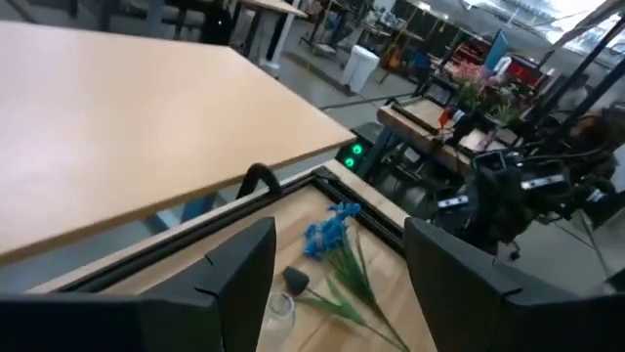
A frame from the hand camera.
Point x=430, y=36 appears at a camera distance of 492 centimetres.
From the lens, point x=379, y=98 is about 520 centimetres away.
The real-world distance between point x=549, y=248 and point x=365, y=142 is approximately 256 centimetres.
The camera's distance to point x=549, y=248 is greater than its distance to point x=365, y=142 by 104 centimetres.
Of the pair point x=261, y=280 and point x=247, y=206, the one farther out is point x=247, y=206.
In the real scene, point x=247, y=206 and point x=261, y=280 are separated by 55 centimetres, point to point.
